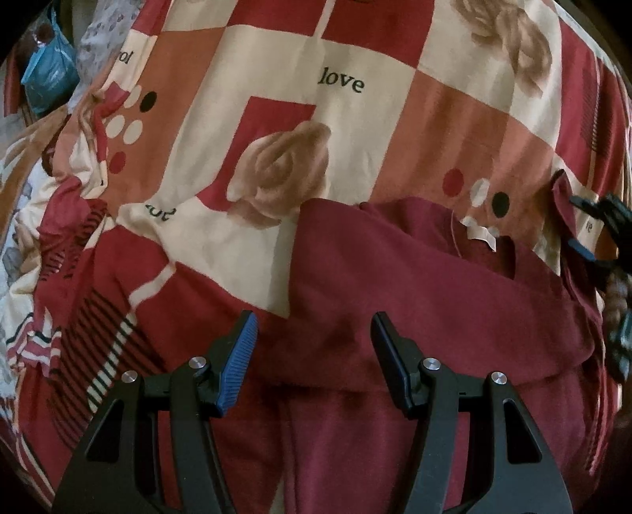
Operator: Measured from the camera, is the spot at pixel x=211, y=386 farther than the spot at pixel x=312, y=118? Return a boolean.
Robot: false
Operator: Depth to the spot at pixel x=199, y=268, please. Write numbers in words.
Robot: seventeen centimetres
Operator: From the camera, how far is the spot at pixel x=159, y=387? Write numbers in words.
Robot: six centimetres
